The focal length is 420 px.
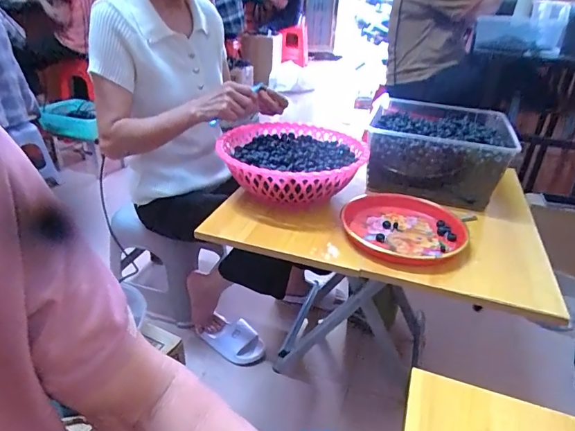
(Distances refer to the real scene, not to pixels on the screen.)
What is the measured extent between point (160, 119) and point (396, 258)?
1.857ft

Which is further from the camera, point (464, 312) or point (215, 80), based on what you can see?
point (464, 312)

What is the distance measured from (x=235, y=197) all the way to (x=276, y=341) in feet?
1.929

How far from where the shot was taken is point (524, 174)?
191.6 cm

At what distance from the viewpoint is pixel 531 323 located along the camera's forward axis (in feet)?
4.525

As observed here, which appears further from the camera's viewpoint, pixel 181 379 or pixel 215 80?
pixel 215 80

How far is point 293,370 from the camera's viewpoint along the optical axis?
1055 mm

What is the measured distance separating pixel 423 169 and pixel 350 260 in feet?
0.971

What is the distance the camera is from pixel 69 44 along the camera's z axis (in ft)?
7.354

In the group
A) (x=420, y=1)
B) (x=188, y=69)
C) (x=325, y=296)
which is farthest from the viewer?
(x=420, y=1)

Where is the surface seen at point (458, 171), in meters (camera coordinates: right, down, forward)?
(0.353, -0.091, 0.859)

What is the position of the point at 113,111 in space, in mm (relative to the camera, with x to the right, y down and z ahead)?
(-353, -211, 842)

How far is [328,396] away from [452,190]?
651 mm

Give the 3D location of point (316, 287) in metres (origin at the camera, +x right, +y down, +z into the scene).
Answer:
(0.092, 0.227, 1.302)

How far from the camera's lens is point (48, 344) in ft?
0.845

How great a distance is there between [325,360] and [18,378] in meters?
1.006

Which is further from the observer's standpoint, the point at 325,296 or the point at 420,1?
the point at 420,1

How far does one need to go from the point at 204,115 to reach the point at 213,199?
22.6 centimetres

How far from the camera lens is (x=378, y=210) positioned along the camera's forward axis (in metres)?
0.842

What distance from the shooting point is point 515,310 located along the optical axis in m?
0.604

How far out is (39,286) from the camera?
242 mm

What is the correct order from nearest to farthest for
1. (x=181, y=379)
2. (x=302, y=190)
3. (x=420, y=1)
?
1. (x=181, y=379)
2. (x=302, y=190)
3. (x=420, y=1)

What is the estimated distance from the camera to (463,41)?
1.700 metres
